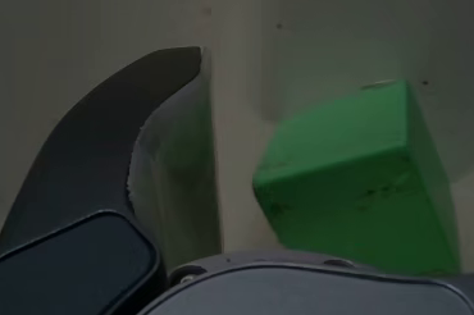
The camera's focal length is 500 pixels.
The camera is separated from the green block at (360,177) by 11.6 centimeters.
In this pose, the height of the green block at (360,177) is 4.1 centimeters.
